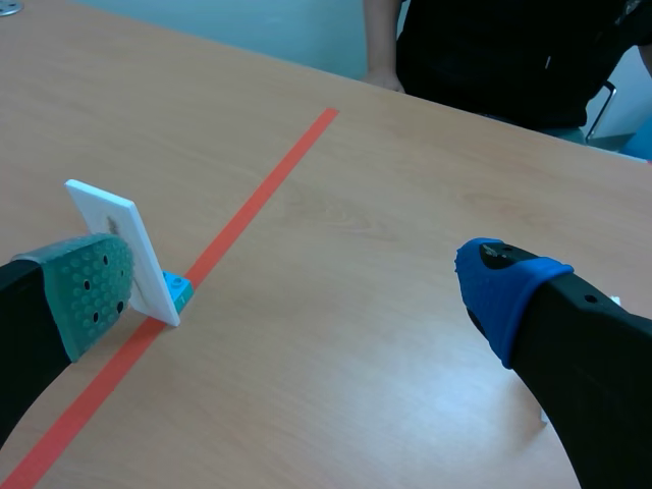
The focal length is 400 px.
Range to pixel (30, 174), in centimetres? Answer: Estimated at 46.1 centimetres.
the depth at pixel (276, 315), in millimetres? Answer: 365 millimetres or so.
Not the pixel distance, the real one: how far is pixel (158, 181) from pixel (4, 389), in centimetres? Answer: That's roughly 42.1 centimetres.
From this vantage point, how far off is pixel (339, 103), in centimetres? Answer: It's 59.0 centimetres away.
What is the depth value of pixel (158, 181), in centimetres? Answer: Around 46.4 centimetres.
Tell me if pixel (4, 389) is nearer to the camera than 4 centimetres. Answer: No
